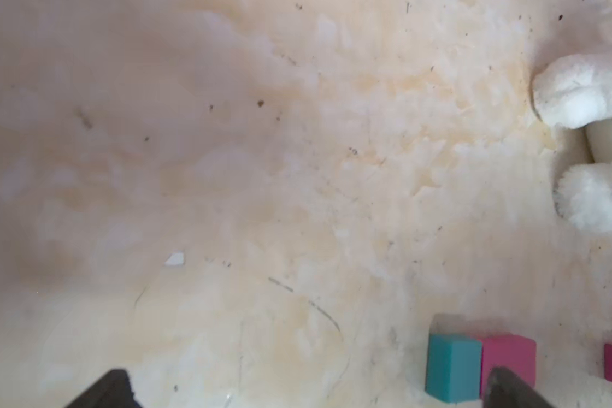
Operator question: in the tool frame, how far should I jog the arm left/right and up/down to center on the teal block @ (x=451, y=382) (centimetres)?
It's 7.9 cm to the right and 9.2 cm down in the gripper's frame.
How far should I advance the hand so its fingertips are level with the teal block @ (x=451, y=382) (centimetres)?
About 6.8 cm, forward only.
